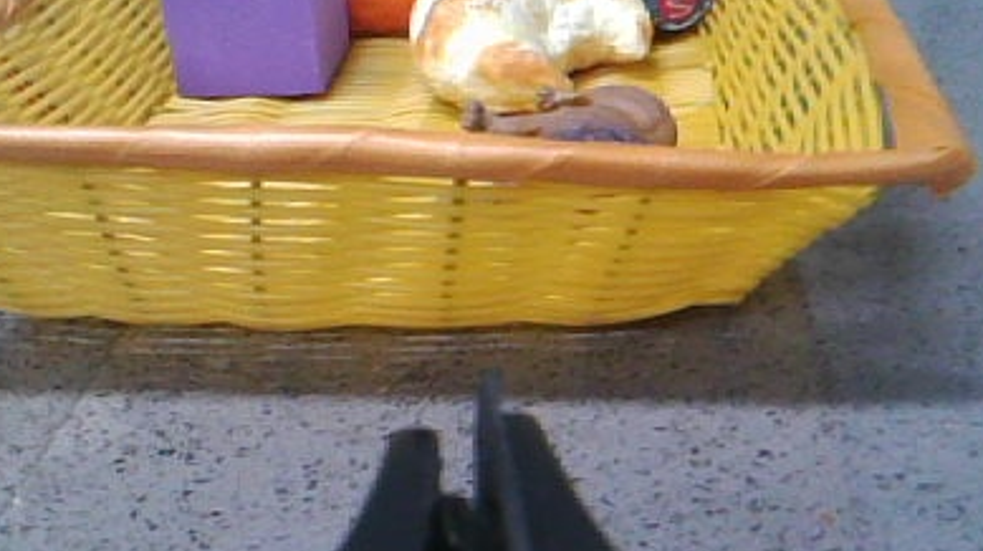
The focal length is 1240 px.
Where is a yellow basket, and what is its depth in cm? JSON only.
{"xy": [6, 142], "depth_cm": 26.7}
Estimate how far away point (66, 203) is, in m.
0.278
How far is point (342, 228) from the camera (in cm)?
27.7
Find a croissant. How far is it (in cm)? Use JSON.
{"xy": [499, 29], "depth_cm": 44.7}
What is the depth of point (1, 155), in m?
0.270
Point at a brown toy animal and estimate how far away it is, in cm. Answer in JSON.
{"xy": [612, 112], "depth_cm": 36.6}
